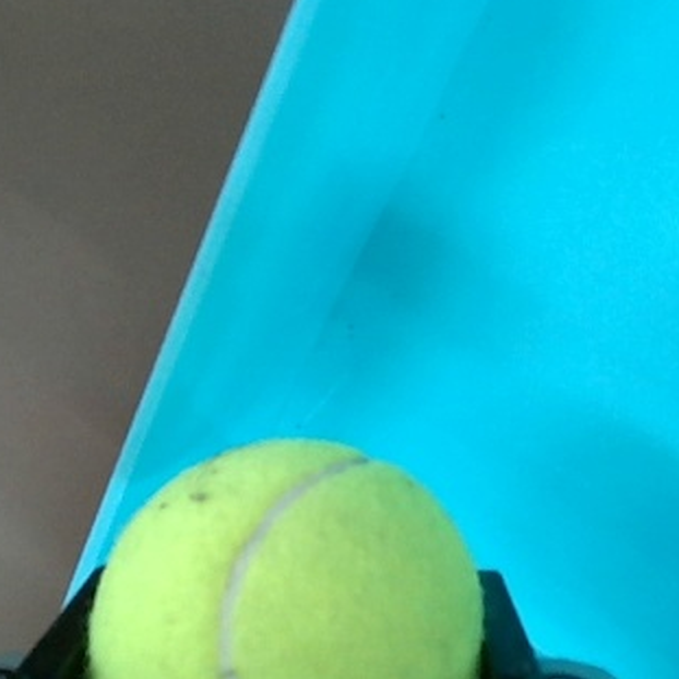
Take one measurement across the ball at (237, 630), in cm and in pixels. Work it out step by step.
Real size ≈ 5.6 cm
Edge pixels: (88, 630), (483, 630)
Size in pixels = 483 − 88 = 395 px
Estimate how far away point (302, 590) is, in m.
0.11
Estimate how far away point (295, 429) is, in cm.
32.5
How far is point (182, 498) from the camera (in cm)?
11.8
